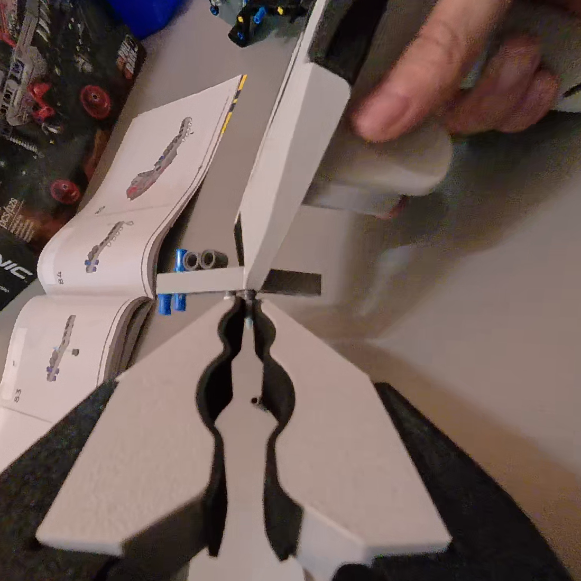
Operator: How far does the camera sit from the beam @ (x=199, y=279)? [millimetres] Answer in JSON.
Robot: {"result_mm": 155}
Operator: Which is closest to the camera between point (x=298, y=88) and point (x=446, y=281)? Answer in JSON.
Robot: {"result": "point (x=298, y=88)"}
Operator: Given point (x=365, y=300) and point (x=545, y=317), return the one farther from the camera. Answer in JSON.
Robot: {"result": "point (x=365, y=300)"}
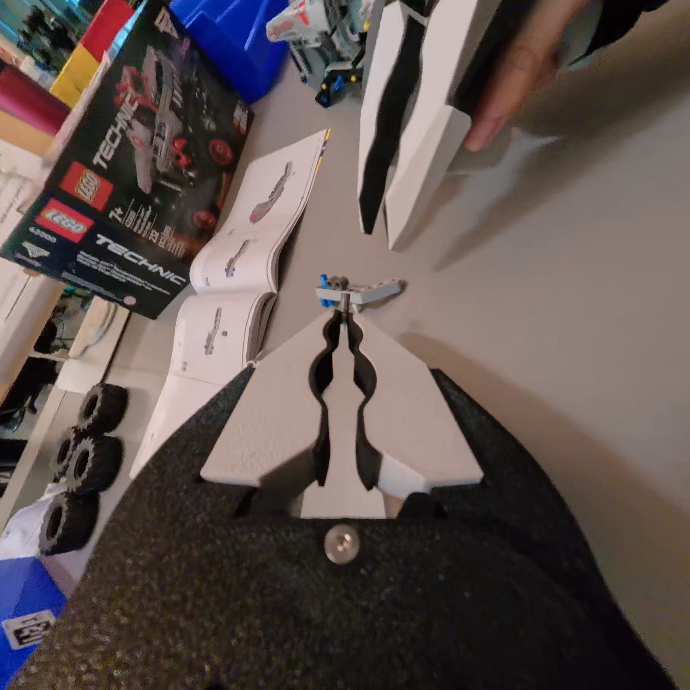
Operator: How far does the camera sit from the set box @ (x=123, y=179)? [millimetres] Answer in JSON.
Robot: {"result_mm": 282}
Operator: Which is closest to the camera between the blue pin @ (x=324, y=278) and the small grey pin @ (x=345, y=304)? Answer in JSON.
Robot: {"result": "small grey pin"}
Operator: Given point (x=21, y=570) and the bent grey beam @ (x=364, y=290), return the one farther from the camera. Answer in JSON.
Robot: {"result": "point (x=21, y=570)"}
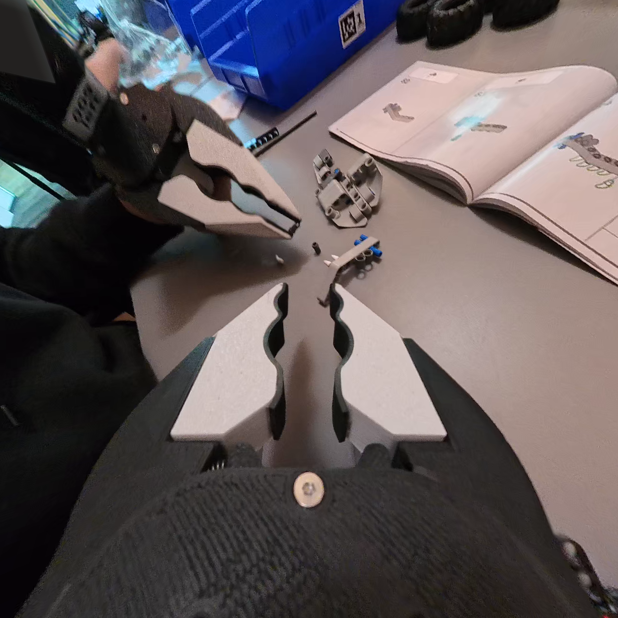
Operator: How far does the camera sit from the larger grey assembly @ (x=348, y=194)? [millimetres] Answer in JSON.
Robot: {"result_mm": 225}
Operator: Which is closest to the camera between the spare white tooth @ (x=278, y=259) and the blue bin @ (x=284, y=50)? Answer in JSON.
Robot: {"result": "spare white tooth"}
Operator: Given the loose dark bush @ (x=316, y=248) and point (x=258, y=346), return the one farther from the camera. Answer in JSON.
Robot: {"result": "loose dark bush @ (x=316, y=248)"}
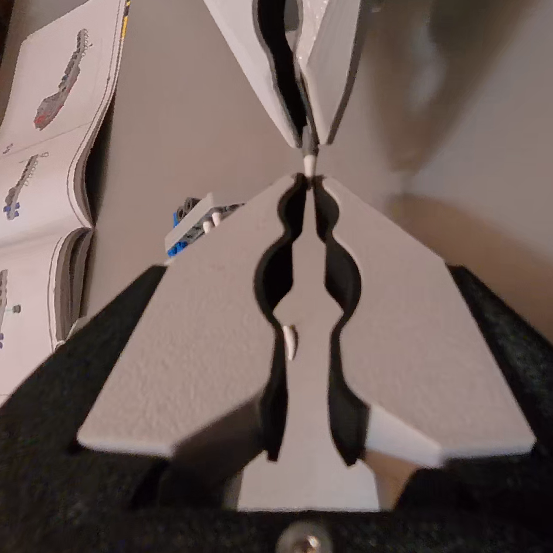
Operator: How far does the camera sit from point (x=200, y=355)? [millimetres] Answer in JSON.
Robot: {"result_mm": 80}
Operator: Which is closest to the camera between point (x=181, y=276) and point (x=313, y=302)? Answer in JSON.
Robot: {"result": "point (x=181, y=276)"}
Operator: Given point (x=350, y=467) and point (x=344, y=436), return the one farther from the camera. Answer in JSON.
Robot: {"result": "point (x=350, y=467)"}
